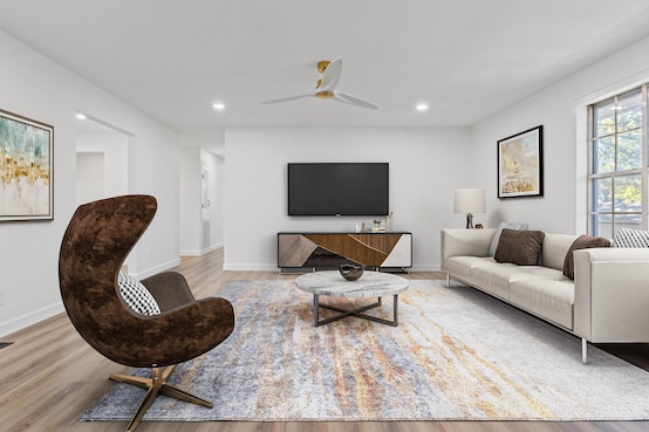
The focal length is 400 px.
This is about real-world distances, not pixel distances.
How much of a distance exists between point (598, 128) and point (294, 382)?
159 inches

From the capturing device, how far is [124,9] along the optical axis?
110 inches

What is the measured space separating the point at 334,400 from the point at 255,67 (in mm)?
3132

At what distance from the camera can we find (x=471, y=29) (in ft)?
10.4

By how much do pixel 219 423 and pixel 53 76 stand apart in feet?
12.1

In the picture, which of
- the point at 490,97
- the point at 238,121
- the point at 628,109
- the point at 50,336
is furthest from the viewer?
the point at 238,121

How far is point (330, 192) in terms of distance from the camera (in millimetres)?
6608

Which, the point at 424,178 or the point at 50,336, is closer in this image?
the point at 50,336

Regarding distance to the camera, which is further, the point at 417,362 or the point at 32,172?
the point at 32,172

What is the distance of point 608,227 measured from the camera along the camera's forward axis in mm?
4049

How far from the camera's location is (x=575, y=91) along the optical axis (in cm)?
424

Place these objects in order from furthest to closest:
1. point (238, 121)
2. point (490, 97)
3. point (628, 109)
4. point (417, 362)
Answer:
1. point (238, 121)
2. point (490, 97)
3. point (628, 109)
4. point (417, 362)

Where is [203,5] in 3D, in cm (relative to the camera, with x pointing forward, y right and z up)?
(274, -85, 148)

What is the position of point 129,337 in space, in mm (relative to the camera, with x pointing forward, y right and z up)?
(1732, -870, -542)

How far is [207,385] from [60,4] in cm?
276

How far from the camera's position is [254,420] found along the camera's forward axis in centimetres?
186

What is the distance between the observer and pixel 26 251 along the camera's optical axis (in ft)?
11.1

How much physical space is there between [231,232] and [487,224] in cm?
416

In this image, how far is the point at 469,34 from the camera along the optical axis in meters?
3.27

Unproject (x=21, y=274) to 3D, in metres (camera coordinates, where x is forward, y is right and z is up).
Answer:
(3.33, -2.62, -0.51)

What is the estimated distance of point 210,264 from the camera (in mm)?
7409

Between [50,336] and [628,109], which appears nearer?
[50,336]

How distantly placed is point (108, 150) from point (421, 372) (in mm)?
7114
